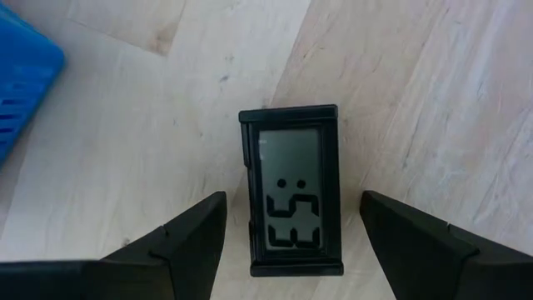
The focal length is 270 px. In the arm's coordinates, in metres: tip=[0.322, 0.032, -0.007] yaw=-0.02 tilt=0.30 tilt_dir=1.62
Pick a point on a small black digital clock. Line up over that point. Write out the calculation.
Small black digital clock: at (291, 200)
Where the gripper would land: (293, 199)
Gap right in the picture ~ -0.001 m
Gap up in the picture ~ 0.000 m
Picture right, in the arm's axes = (cos(yaw), sin(yaw)) = (cos(-0.02), sin(-0.02)) = (1.000, -0.020)
Picture up, in the arm's axes = (-sin(yaw), cos(yaw)) = (0.020, 1.000)
Move = gap right * picture right + gap up * picture up = -0.001 * (1.000, -0.020) + 0.000 * (0.020, 1.000) = (-0.001, 0.000) m
Target = tip + move = (0.322, 0.032) + (-0.001, 0.000) = (0.321, 0.032) m
Length of the move = sqrt((-0.001)**2 + 0.000**2) = 0.001 m
Lined up before moving (within 0.02 m)? 0.001 < 0.02, so yes
